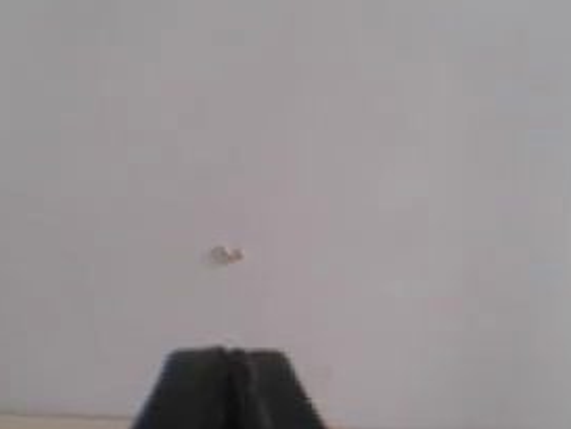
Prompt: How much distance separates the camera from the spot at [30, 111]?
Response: That's 25.0 inches.

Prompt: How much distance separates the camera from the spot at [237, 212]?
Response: That's 27.0 inches.

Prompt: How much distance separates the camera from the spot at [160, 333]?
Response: That's 27.7 inches.

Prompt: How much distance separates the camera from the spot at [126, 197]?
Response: That's 26.2 inches.

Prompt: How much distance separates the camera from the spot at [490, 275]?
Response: That's 29.1 inches.

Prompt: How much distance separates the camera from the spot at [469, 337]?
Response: That's 29.6 inches.

